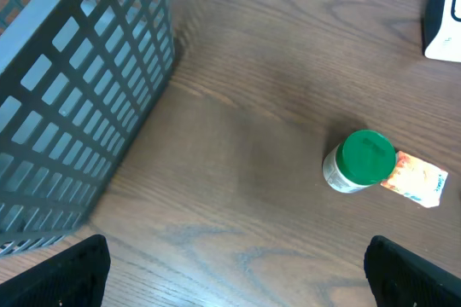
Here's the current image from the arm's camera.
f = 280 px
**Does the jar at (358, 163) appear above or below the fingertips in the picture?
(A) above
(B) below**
A

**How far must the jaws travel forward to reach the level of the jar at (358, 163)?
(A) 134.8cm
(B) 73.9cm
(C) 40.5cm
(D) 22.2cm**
D

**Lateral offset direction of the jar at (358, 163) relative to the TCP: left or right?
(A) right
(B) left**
A

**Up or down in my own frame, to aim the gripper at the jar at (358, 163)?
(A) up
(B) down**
B

